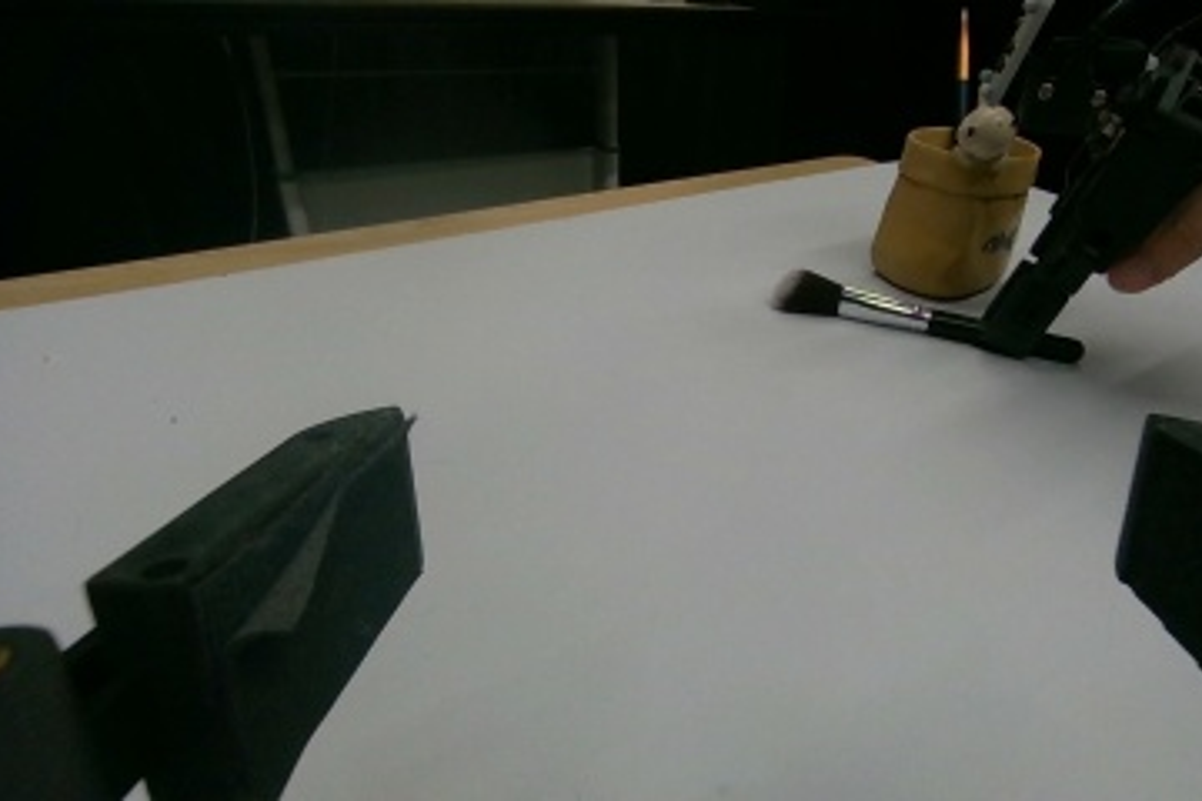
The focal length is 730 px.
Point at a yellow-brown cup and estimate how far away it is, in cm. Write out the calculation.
Position in the image: (956, 208)
Edges: (892, 191), (1015, 232)
Size in the image = sqrt((1015 - 892)**2 + (232 - 191)**2) = 130 px
True size ~ 7.1 cm
Depth = focal length * true size / size in the image = 730 * 7.1 / 130 = 39.9 cm
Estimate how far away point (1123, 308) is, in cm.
41.5
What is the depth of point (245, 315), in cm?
34.3
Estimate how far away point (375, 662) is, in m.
0.188
